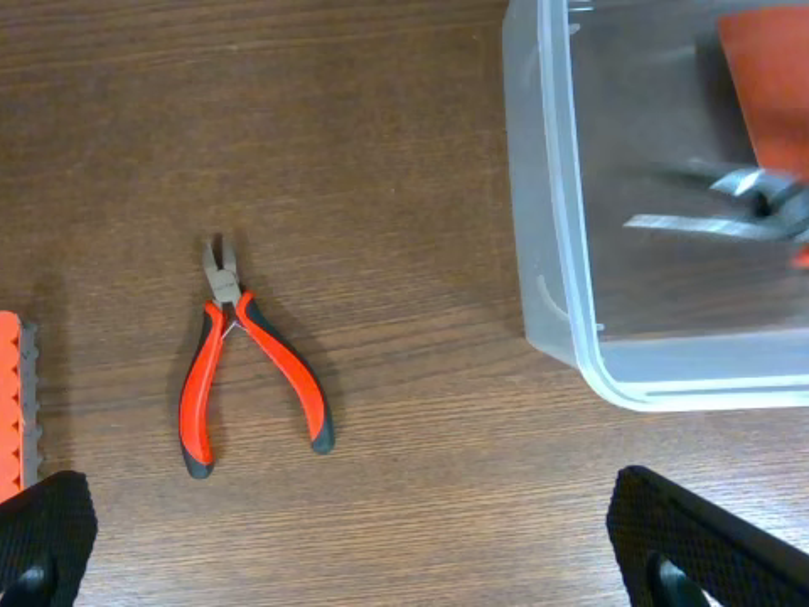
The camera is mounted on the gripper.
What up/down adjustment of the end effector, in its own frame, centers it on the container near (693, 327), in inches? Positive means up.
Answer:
-2.0
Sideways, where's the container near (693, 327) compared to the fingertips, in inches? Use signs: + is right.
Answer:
+6.3
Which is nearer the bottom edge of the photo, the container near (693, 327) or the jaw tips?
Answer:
the jaw tips
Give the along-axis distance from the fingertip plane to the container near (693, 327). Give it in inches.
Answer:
6.2
